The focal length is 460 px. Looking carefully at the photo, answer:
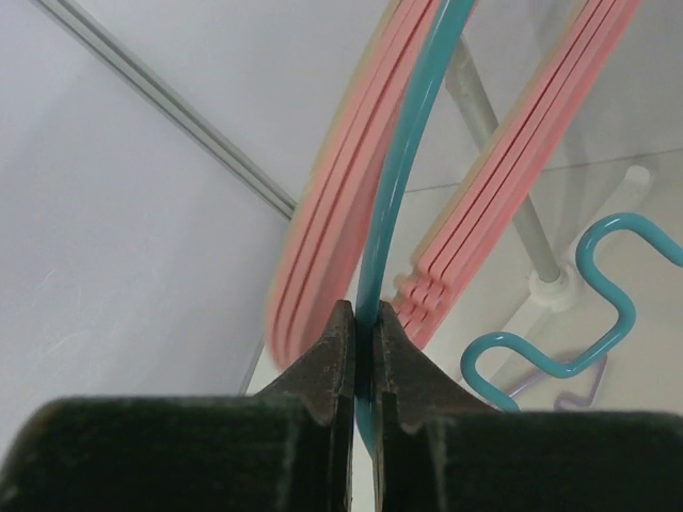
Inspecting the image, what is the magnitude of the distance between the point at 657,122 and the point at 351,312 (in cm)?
57.3

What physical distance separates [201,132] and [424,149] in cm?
38.9

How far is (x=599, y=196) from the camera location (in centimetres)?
57.9

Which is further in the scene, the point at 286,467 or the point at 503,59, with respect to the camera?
the point at 503,59

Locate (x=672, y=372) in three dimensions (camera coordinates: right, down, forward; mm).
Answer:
(328, 116, 431)

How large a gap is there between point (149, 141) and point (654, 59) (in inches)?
27.86

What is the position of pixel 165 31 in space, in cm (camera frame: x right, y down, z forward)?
(-24.5, -31.5, 65.8)

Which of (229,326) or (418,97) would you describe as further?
(229,326)

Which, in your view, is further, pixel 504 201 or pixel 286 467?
pixel 504 201

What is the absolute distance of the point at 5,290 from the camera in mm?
610

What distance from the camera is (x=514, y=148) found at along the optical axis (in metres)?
0.241

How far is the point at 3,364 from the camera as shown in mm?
605

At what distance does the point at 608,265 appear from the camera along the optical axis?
52.4 centimetres

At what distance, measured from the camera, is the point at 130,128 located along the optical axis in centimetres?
74.0

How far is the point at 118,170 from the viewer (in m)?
0.724

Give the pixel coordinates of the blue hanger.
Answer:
(390, 204)

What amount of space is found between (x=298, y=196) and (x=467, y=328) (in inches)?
19.10

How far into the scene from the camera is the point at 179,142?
805 millimetres
